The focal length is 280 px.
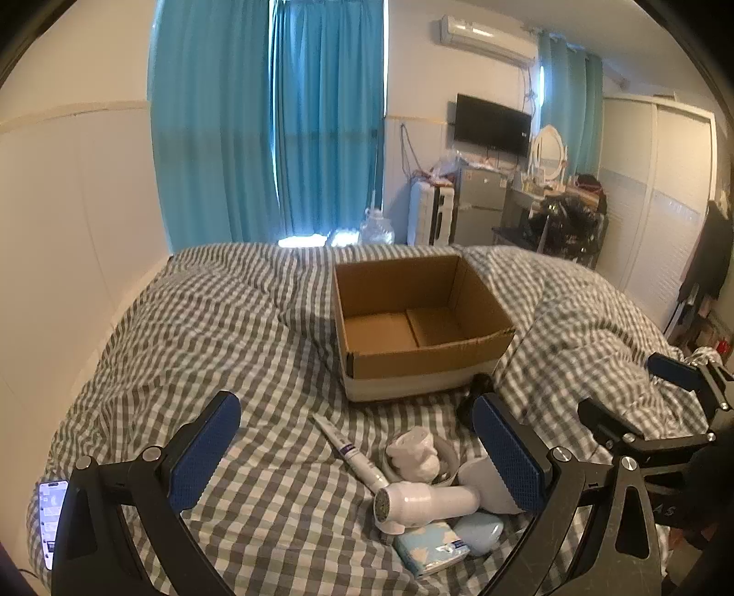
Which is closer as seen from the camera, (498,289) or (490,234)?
(498,289)

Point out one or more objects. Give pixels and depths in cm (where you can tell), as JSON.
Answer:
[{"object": "bed stand blue curtains", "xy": [271, 124], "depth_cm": 187.4}, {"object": "cluttered desk", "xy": [564, 215], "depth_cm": 119.6}, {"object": "small fridge", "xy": [478, 206], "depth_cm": 191.3}, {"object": "wall", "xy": [68, 229]}, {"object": "tissue pack", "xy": [432, 553]}, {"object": "pale blue case", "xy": [478, 537], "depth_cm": 18.8}]

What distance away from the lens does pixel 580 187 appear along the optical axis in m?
1.855

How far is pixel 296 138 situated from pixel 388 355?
2.355 meters

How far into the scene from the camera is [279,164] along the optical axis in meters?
2.103

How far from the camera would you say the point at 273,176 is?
2.120 meters

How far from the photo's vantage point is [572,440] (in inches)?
8.44

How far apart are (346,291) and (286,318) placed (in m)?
0.116

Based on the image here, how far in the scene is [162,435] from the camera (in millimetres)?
226

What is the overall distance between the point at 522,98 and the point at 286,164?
7.384 feet

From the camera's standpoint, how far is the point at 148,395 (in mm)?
262

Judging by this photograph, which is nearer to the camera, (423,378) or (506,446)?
(506,446)

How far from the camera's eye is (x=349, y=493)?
220 millimetres

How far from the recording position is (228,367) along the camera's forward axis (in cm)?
31.1

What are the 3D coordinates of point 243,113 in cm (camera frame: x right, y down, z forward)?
(-71.5, -128.0, 136.1)

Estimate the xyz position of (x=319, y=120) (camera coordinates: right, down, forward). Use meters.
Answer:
(-0.300, -1.611, 1.941)

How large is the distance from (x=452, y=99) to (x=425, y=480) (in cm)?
256.4

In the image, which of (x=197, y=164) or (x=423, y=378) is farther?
(x=197, y=164)
